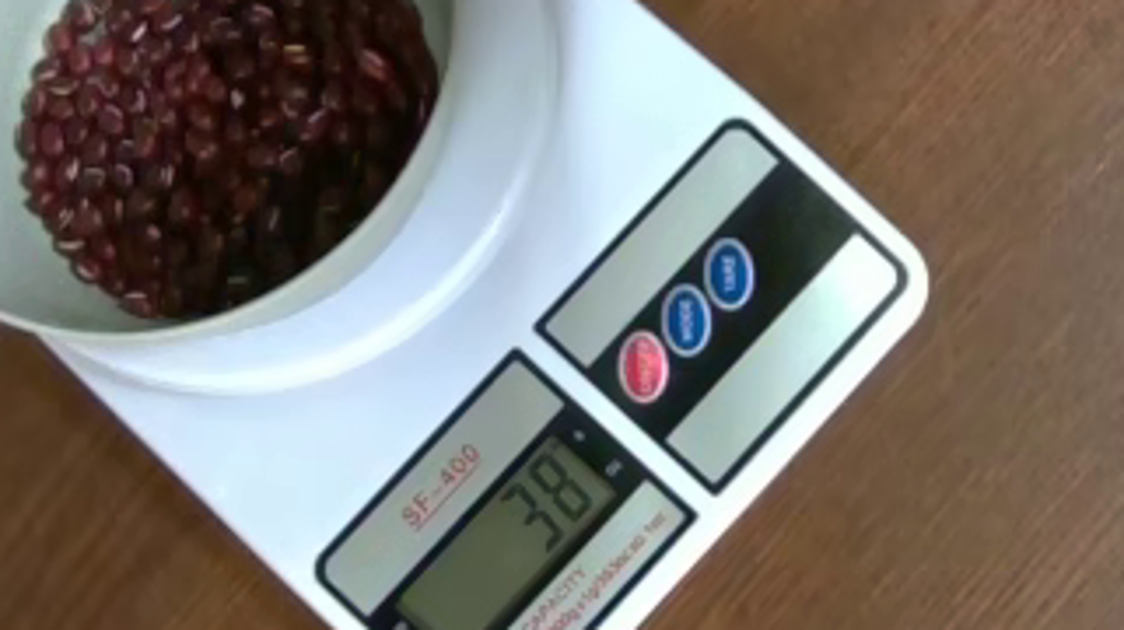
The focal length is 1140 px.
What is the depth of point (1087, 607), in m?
0.260
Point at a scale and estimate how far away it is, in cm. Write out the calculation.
Pixel: (481, 446)
Edge pixels: (241, 536), (681, 43)
Span in pixels = sqrt((681 - 241)^2 + (536 - 43)^2) = 661 px
Physical span ≈ 15.1 cm
Depth = focal length * physical span / span in pixels = 1140 * 15.1 / 661 = 26.0 cm
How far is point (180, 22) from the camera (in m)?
0.241
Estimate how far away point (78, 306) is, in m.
0.231
